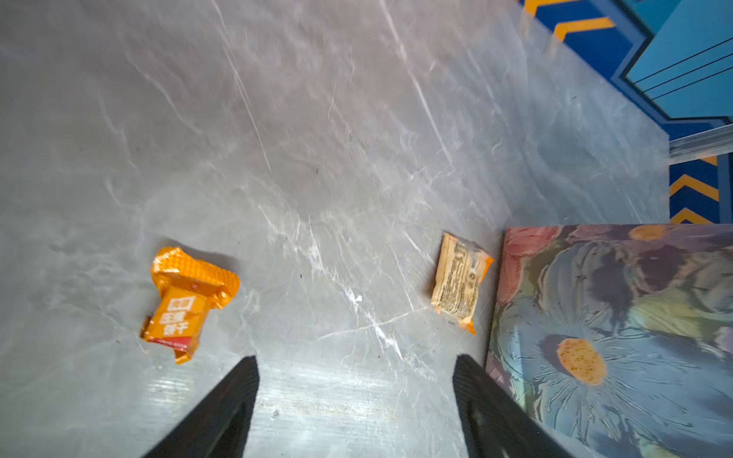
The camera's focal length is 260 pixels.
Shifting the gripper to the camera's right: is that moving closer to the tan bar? yes
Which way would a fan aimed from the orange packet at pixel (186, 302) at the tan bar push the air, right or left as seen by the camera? right
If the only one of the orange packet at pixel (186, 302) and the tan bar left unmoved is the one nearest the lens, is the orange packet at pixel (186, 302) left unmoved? yes
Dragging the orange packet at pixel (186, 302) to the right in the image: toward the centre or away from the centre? toward the centre
